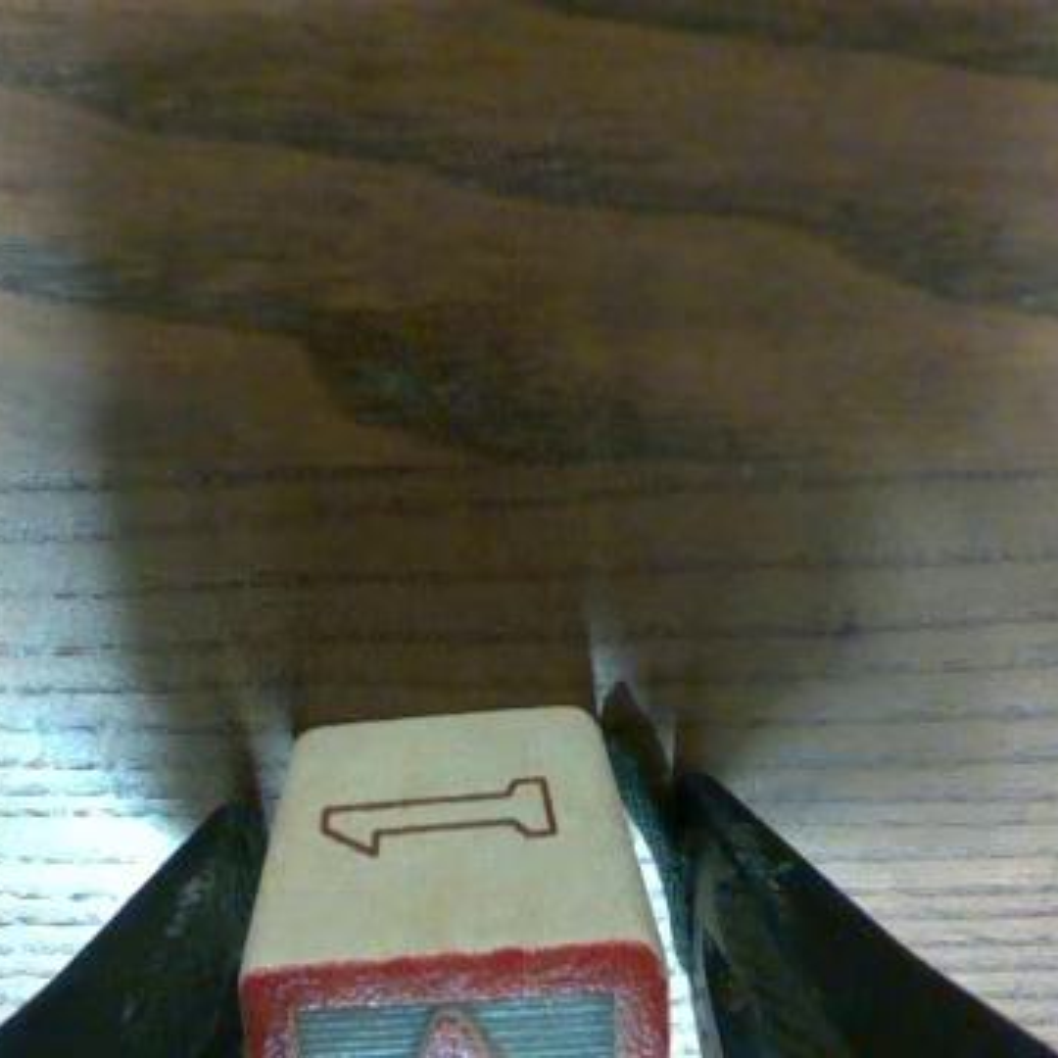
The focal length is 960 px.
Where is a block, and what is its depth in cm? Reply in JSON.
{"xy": [454, 938], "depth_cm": 6.6}
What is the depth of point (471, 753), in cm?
8.5
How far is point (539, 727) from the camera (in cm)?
8.7
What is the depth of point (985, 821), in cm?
9.7
